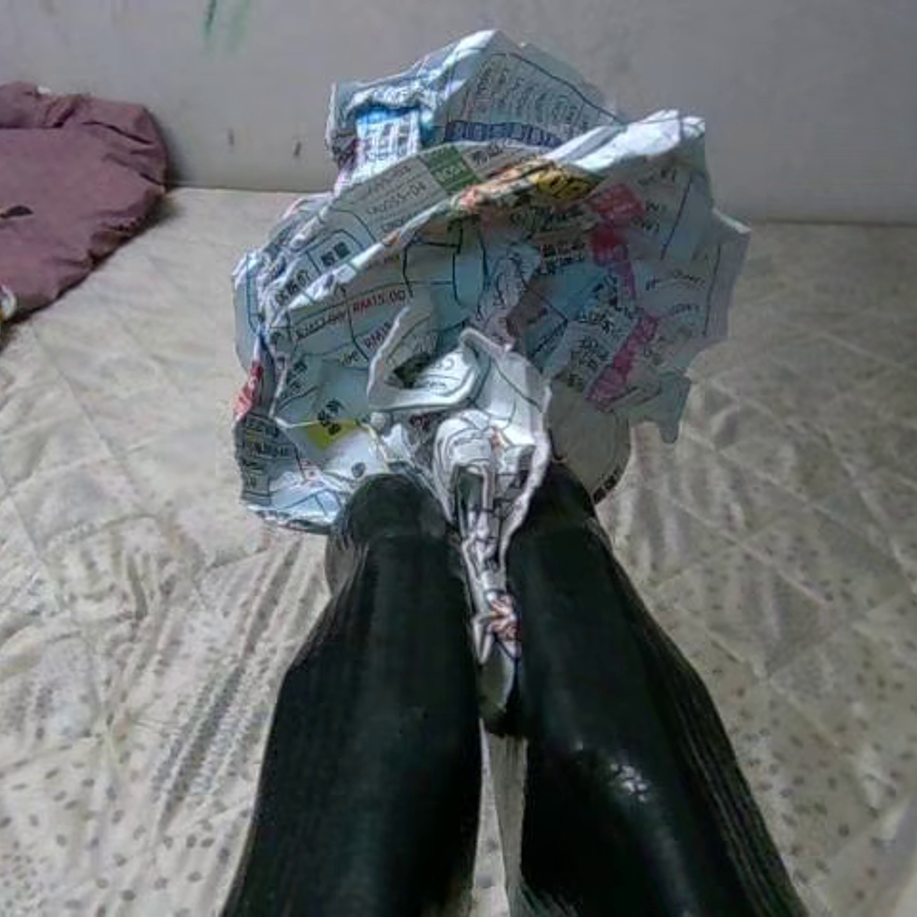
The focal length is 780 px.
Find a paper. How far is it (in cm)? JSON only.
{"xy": [503, 287], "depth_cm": 10.6}
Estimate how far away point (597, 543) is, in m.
0.073
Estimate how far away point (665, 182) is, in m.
0.107
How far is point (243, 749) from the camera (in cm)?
47.5
